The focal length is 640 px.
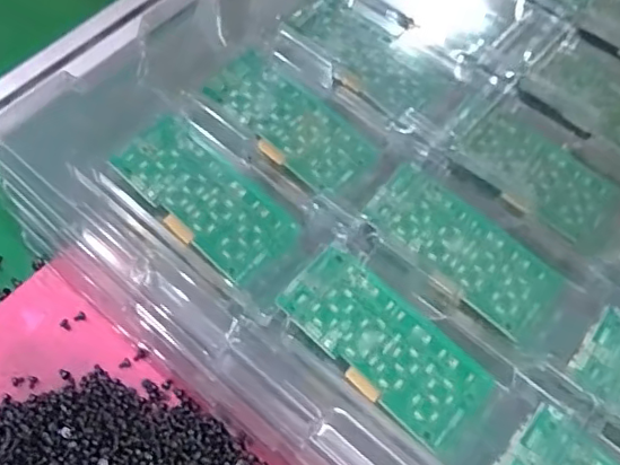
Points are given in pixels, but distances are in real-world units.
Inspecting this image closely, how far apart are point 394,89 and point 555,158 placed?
0.092 m

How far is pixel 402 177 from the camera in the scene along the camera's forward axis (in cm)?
34.9

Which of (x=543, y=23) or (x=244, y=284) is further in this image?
(x=543, y=23)

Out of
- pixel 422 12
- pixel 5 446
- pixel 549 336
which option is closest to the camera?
pixel 5 446

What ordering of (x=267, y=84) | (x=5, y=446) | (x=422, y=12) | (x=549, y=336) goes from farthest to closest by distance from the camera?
(x=422, y=12), (x=267, y=84), (x=549, y=336), (x=5, y=446)

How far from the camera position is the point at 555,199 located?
36.4 centimetres

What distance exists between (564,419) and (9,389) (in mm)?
262

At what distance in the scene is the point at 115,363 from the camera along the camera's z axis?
33.1cm

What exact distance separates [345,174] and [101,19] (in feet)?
0.814

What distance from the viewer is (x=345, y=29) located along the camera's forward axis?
392 mm

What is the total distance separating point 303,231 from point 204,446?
11.8 cm

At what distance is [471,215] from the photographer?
1.130ft

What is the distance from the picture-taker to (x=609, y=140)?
39.3cm

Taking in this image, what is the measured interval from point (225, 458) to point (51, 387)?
9.9 centimetres

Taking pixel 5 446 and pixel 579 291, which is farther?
pixel 579 291

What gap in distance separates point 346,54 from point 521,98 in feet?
0.328

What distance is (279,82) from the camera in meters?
0.360

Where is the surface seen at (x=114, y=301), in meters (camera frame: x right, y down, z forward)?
(-0.110, 0.039, 0.347)

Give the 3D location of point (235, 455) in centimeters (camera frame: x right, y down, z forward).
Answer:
(-3.8, 11.3, 32.0)

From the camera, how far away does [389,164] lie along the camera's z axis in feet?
1.159

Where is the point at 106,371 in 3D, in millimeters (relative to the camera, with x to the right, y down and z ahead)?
(-109, 75, 328)

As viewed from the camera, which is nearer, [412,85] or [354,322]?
[354,322]

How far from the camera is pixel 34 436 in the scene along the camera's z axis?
0.970ft
